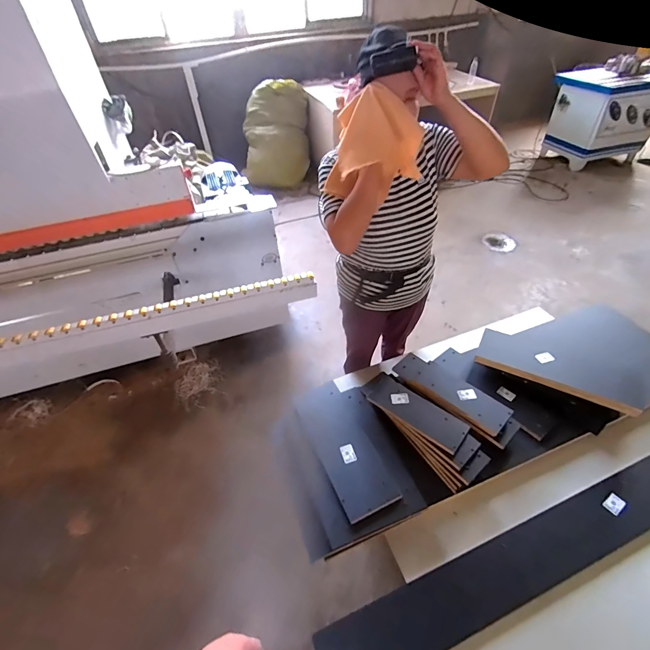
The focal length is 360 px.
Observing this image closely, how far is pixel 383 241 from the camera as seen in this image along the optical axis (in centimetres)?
117.7

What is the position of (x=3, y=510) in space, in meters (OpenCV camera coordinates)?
(-1.571, 0.905, 1.751)

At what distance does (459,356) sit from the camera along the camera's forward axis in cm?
154.0

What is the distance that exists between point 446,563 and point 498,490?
28.1cm

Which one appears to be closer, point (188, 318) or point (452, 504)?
point (452, 504)

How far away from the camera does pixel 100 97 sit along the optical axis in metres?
1.72

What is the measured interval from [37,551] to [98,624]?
0.48 m

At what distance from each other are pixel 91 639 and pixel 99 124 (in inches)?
80.85

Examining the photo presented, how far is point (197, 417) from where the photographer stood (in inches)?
78.90

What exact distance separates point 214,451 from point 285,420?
68.6 cm

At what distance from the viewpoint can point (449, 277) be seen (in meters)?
2.70

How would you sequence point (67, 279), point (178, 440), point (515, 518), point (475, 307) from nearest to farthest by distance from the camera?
1. point (515, 518)
2. point (67, 279)
3. point (178, 440)
4. point (475, 307)

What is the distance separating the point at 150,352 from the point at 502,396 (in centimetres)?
201.4

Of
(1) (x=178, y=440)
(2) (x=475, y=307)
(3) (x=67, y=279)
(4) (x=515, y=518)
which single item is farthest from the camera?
(2) (x=475, y=307)

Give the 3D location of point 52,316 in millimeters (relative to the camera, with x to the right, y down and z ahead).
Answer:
(-1381, -42, 1817)

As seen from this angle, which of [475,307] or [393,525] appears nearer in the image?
[393,525]

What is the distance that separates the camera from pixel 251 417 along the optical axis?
1.93 m

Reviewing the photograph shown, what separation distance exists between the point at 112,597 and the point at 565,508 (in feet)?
5.35

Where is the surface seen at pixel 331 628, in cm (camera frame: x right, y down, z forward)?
(2.2, 93.3, 110.4)

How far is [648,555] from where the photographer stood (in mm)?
1049

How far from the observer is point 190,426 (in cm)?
197.2

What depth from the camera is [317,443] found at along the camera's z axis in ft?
4.17

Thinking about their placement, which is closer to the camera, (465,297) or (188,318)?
(188,318)
